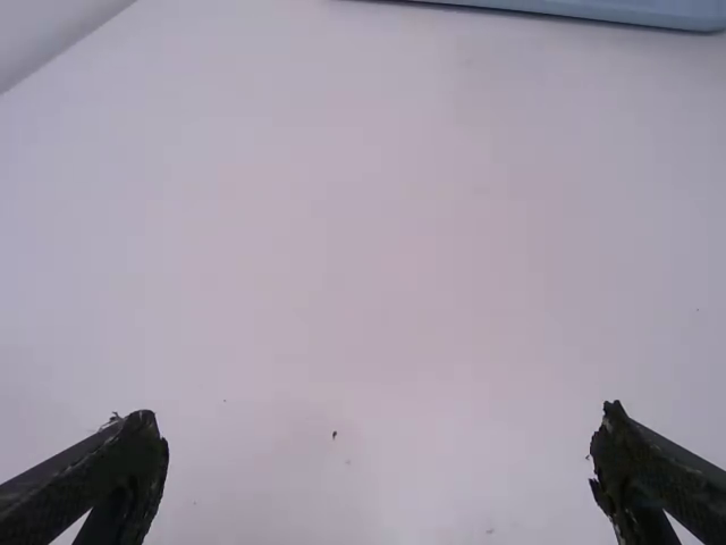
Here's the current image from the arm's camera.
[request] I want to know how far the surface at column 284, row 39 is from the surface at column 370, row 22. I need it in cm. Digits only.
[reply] 7.8
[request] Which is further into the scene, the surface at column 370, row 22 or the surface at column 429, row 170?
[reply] surface at column 370, row 22
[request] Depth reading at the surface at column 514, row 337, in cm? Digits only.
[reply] 19.5
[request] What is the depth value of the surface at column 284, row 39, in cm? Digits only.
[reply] 38.0
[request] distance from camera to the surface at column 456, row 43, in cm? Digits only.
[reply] 36.1
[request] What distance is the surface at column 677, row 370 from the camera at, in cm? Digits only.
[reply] 18.3
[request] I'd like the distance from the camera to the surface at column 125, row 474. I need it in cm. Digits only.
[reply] 8.2
